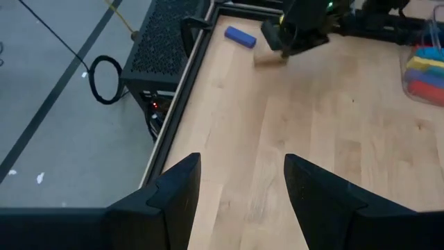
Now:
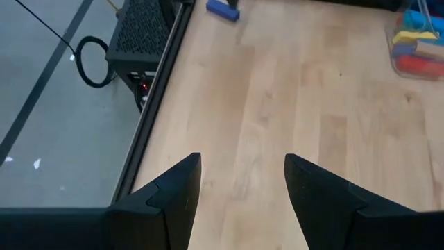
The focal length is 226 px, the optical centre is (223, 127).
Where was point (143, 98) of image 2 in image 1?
[153, 117]
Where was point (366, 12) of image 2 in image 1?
[375, 44]
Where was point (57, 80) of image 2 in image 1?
[68, 95]
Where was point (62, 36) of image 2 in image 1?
[77, 53]
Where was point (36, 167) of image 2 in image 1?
[39, 181]
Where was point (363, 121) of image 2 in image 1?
[377, 146]
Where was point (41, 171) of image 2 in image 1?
[44, 184]
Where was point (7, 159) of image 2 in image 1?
[10, 172]
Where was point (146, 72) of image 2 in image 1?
[158, 91]
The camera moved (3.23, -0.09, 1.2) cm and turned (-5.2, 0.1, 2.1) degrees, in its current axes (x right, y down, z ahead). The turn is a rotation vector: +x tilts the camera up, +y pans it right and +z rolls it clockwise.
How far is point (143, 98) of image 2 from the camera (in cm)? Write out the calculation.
In image 1: (153, 117)
Lens distortion: small
Without the rotation = (153, 117) rotated by (5.2, -0.1, -2.1) degrees = (151, 99)
Disparity in x = 151 − 143 = 8 px, too small to triangulate
Depth ≈ 101.5 cm
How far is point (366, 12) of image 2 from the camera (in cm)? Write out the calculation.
In image 1: (375, 44)
Lens distortion: small
Without the rotation = (375, 44) rotated by (5.2, -0.1, -2.1) degrees = (377, 14)
Disparity in x = 377 − 366 = 11 px
Pixels from centre = 377 − 223 = 154 px
Depth = (focal length × move right − pixels from centre × move ahead) ÷ disparity = (226 × 3.23 − 154 × 1.2) ÷ 11 = (729.98 − 184.8) ÷ 11 = 545.18 ÷ 11 = 49.6 cm
